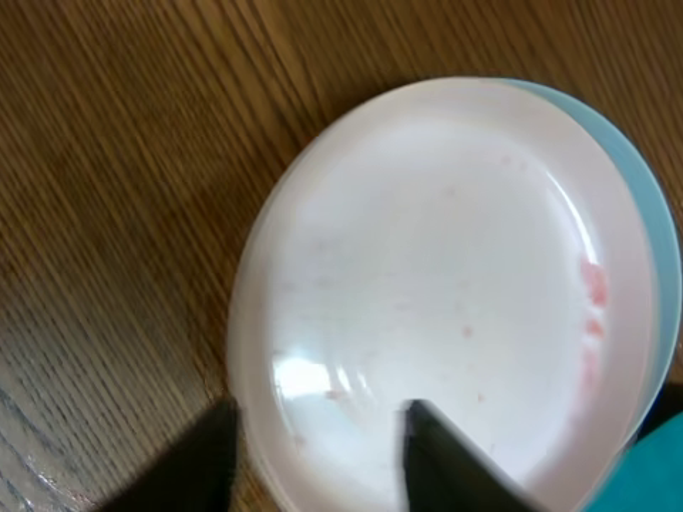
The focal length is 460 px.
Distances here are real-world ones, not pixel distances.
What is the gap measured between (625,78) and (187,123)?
0.678ft

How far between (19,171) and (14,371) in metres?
0.075

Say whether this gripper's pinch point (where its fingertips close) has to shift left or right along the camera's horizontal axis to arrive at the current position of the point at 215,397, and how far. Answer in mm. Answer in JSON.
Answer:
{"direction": "left", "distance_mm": 47}

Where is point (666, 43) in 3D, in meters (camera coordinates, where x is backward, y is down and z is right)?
(-0.232, -0.105, 0.160)

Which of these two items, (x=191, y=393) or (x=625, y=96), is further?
(x=625, y=96)

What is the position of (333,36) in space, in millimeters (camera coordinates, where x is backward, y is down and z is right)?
(-190, -90, -3)

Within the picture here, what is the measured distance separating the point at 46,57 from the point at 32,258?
2.92 inches

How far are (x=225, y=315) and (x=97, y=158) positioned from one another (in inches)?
3.06

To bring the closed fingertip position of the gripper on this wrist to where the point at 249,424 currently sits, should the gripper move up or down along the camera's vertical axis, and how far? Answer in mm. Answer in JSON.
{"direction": "down", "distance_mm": 33}

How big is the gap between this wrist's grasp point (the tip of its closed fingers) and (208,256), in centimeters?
10.6

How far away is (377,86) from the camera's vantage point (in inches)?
7.70

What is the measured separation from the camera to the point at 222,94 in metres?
0.180

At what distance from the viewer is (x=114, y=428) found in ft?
0.585

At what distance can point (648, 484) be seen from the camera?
0.797 ft

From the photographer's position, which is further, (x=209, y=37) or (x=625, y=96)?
(x=625, y=96)

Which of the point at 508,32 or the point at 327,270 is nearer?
the point at 327,270

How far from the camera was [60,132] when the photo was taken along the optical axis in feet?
0.547

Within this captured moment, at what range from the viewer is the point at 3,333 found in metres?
0.166

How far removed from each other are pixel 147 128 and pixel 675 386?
28.5 cm

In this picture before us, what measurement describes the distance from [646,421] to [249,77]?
25.4cm

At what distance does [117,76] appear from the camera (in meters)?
0.170

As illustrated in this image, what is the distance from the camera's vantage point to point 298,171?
180mm

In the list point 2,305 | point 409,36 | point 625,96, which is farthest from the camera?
point 625,96

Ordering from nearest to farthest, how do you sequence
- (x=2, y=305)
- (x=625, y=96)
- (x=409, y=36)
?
(x=2, y=305), (x=409, y=36), (x=625, y=96)

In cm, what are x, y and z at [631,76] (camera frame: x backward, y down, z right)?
(-22.9, -8.7, 14.0)

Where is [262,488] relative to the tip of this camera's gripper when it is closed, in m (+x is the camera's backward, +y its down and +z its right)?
(-0.100, 0.065, -0.029)

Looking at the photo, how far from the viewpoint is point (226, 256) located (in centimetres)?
18.5
